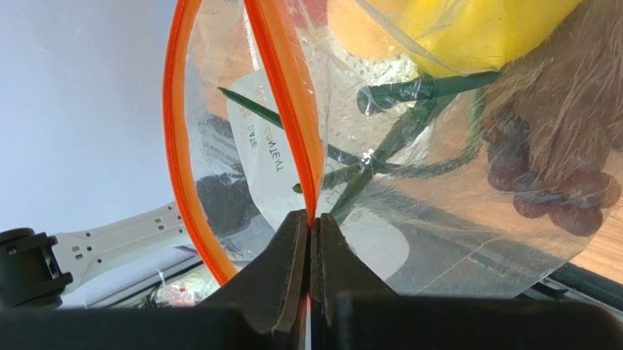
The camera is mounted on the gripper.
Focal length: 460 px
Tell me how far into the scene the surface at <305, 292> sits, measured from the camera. The surface at <305, 292> sits about 0.095 m away.
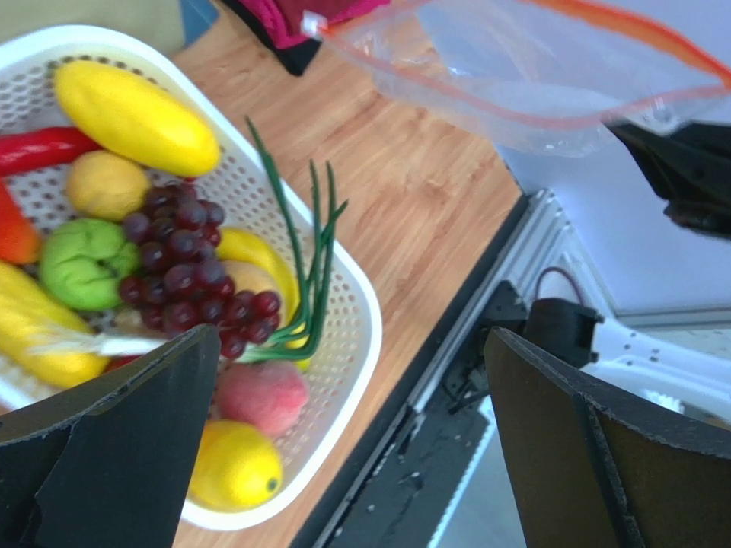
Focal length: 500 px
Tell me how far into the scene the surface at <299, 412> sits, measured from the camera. The surface at <299, 412> sits about 0.412 m away.
